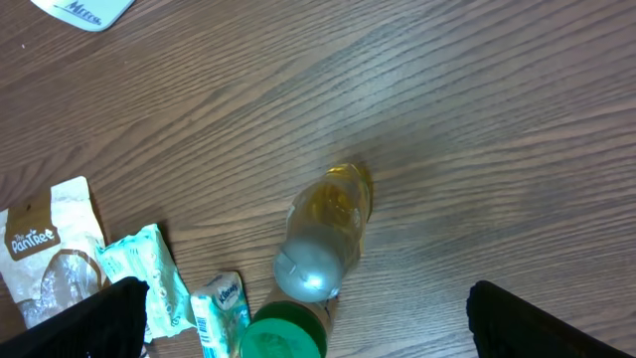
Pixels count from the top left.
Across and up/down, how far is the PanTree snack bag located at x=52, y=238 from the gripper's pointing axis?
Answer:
Left: 0.290m and down: 0.135m
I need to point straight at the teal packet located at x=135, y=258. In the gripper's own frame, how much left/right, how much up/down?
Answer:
Left: 0.182m and down: 0.136m
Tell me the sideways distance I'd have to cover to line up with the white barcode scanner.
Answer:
Left: 0.212m
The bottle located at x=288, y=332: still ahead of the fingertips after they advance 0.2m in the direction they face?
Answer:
No
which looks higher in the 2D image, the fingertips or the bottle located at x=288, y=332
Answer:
The fingertips
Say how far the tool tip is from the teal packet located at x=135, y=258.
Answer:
0.293m
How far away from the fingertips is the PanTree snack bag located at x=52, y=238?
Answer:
0.387m
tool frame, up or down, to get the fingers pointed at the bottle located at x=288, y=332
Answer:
Down
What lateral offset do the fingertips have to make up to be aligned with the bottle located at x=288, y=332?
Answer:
Left: 0.020m
